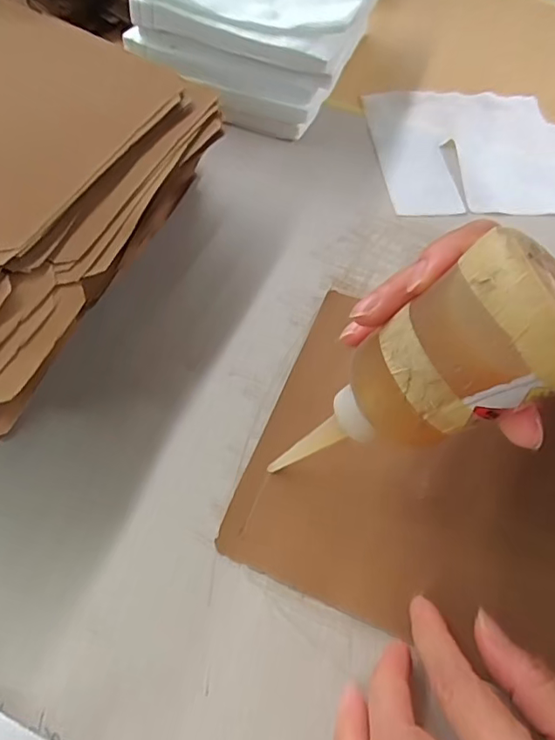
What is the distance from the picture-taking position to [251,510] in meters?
0.303

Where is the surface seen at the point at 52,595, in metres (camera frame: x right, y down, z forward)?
(-0.111, 0.110, 0.277)

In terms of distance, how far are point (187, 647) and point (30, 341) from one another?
0.533 feet

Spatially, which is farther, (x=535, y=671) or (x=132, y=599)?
(x=132, y=599)

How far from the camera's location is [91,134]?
0.359 meters

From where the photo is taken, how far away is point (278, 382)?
0.343m

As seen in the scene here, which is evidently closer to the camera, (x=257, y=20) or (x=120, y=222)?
(x=120, y=222)

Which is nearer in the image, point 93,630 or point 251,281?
point 93,630

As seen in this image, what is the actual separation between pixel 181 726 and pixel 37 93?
378 mm

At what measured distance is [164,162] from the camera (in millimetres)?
312

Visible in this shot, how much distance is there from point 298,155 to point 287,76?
6.6cm

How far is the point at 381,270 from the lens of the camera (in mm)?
395

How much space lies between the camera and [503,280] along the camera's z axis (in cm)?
18.5

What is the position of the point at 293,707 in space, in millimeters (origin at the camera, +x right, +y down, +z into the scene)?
(8, 152, 258)

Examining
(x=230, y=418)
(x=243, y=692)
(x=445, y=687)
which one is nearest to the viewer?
(x=445, y=687)

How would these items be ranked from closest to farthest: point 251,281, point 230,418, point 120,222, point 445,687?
point 445,687 < point 120,222 < point 230,418 < point 251,281

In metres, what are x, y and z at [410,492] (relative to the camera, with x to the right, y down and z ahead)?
(0.075, 0.068, 0.308)

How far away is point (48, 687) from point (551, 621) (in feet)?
0.791

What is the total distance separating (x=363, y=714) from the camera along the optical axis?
0.239m

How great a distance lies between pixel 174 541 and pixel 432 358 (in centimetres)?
17.0

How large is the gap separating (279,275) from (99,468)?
18.1 cm

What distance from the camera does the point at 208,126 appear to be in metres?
0.331

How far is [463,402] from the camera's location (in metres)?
0.212
